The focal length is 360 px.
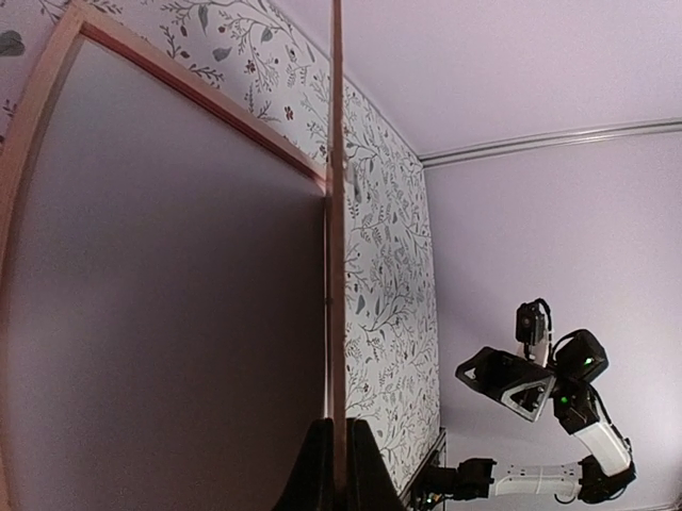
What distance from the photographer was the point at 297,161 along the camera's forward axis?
36.4cm

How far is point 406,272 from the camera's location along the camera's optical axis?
2.225 ft

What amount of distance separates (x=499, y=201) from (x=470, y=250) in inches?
5.89

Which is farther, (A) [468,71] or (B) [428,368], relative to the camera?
(B) [428,368]

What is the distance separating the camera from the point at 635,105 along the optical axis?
0.611 m

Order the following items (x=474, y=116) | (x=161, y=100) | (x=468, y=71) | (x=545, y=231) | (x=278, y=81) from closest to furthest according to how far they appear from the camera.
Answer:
(x=161, y=100), (x=278, y=81), (x=468, y=71), (x=474, y=116), (x=545, y=231)

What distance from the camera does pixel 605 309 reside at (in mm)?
711

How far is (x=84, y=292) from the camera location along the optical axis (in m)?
0.166

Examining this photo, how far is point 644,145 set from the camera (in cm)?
69.0

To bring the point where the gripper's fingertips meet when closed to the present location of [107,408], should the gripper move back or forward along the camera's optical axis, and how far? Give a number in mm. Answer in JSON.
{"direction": "forward", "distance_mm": 71}

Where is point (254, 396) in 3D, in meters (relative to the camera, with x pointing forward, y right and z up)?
(0.272, -0.067, -0.118)

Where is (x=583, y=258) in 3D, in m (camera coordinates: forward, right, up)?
(0.753, 0.604, -0.019)

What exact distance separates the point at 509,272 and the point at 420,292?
0.893 feet

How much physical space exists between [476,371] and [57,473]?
0.473m

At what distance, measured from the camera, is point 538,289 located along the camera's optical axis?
2.616 ft

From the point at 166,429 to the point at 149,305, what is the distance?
8.2 centimetres

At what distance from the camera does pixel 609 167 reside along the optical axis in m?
0.739

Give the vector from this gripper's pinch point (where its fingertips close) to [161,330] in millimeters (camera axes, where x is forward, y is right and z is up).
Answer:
(116, -113, 1)

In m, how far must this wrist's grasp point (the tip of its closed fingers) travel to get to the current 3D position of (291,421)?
0.244

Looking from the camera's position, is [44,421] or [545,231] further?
[545,231]

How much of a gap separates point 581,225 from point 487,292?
299 mm

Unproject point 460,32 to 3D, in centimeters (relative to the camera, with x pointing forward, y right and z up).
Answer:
(45.4, 18.4, 32.5)

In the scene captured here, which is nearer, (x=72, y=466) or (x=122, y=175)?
(x=72, y=466)

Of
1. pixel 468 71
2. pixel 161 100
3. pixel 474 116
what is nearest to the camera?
pixel 161 100

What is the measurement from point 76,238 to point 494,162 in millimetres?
944

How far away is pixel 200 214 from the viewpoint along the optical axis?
0.252 m

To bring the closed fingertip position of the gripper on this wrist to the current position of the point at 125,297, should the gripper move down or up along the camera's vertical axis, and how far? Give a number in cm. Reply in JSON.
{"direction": "up", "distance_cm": 2.4}
